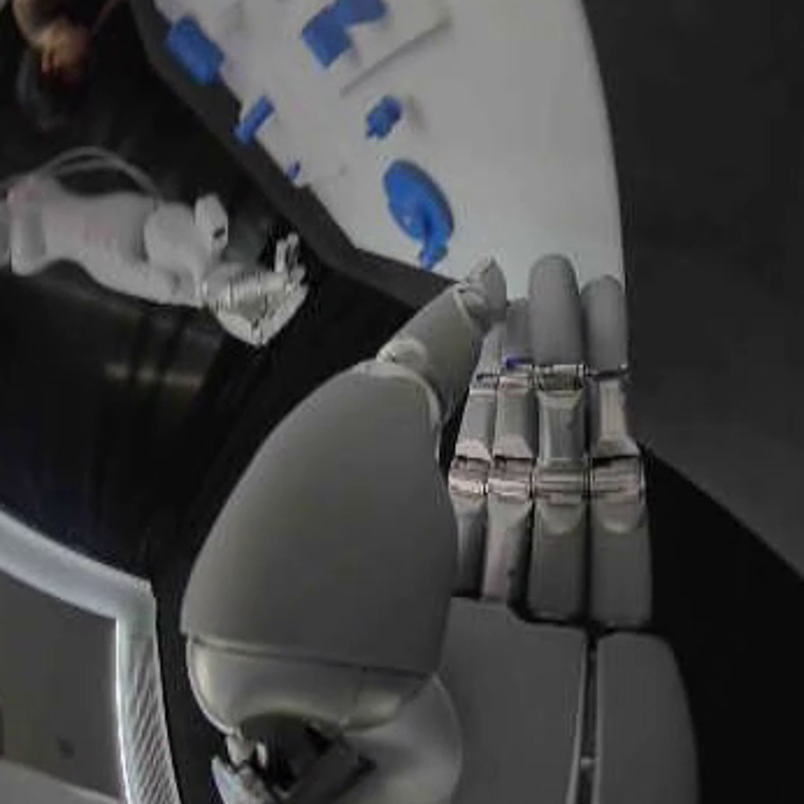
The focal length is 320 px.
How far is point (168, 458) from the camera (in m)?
1.250
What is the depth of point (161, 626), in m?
1.284
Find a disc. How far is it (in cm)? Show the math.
Position in the image: (414, 207)
Edge pixels: (391, 165), (445, 249)
Span in the image = √((445 - 391)² + (249 - 165)²) = 100 px
Actual span ≈ 6.1 cm
Depth = focal length · actual span / span in the image = 320 · 6.1 / 100 = 19.5 cm
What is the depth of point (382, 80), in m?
0.128
